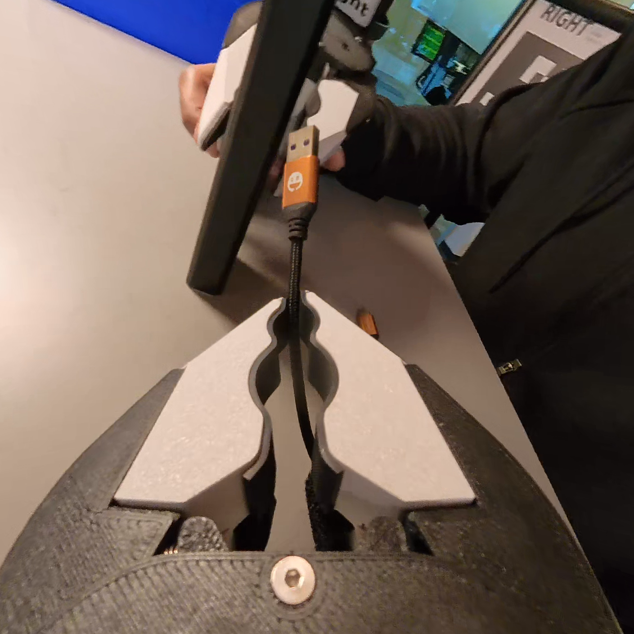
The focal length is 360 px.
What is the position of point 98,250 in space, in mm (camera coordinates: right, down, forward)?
(-131, -39, 209)

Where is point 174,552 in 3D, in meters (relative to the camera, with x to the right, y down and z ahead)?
(-0.024, 0.040, 0.057)

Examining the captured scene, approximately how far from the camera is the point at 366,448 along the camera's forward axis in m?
0.073

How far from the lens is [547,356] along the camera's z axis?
1.025ft

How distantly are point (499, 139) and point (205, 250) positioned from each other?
387 millimetres

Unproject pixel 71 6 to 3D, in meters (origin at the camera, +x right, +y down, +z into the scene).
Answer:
(-0.273, -0.340, 0.400)

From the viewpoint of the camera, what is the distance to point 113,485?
6.3cm

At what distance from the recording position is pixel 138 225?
0.237m

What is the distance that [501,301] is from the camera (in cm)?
36.5

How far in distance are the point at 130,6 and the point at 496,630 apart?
57.3cm

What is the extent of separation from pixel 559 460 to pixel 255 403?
30.2 centimetres

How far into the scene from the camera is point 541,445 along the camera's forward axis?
30.1 cm

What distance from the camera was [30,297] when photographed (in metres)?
0.171

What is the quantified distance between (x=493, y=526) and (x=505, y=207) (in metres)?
0.413

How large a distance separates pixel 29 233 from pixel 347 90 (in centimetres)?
20.9

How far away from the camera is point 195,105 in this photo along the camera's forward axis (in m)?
0.239

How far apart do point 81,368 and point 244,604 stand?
15.4 cm

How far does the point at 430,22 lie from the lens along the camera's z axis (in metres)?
4.076
